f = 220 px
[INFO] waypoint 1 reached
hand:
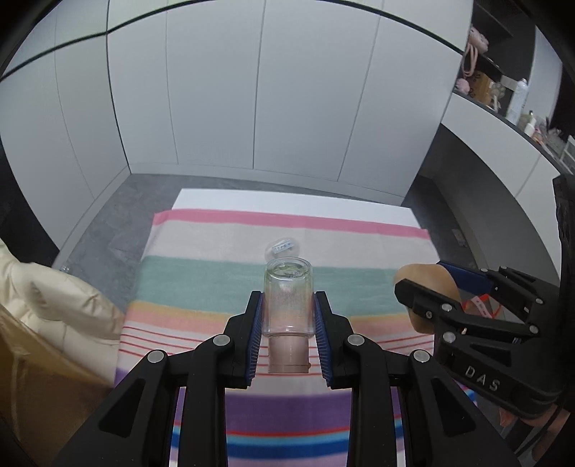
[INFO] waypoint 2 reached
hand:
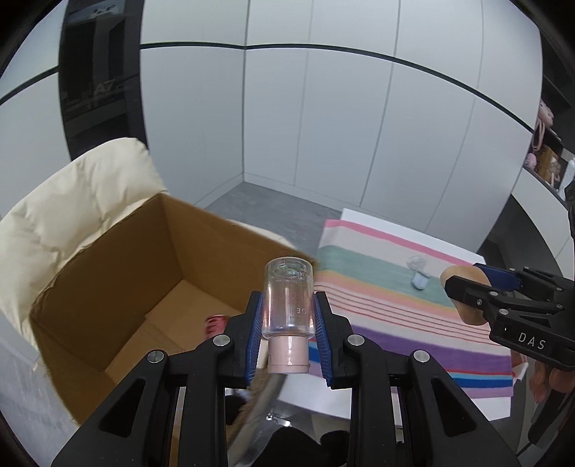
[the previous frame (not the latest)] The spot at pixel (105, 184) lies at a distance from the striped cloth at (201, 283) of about 125.8 centimetres.
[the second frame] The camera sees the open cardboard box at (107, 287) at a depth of 25.5 centimetres.
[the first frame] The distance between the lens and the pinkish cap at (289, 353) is 10.4 centimetres.
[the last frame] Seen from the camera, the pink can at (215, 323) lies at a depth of 33.4 centimetres.
